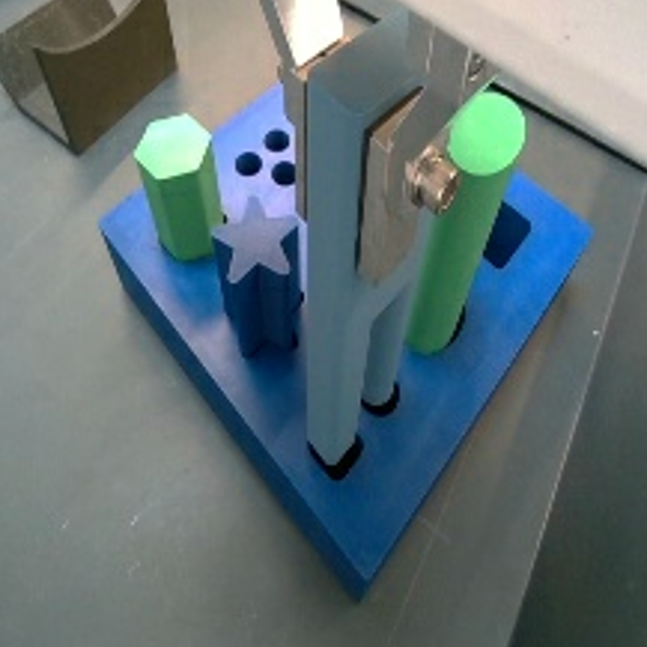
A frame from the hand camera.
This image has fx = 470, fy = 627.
Judge whether the spot at pixel (263, 332) lies more than 10 centimeters away from the camera. Answer in JSON. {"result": true}
Check whether the spot at pixel (365, 49) lies at a greater depth than the spot at pixel (138, 401). Answer in JSON. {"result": false}
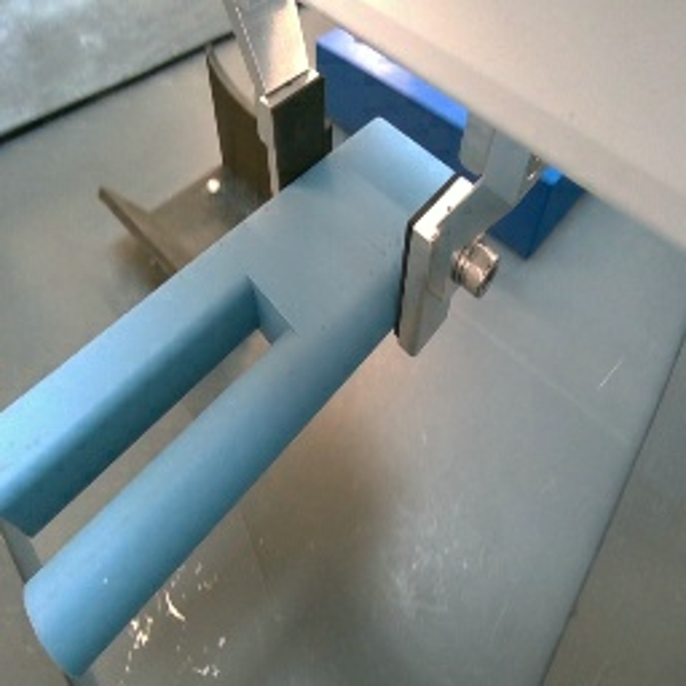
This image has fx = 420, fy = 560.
Judge whether the spot at pixel (167, 266) lies more than 10 centimeters away from the camera. Answer in JSON. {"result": true}
Check whether the spot at pixel (507, 167) lies at a greater depth than the spot at pixel (438, 430). Answer in JSON. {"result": false}
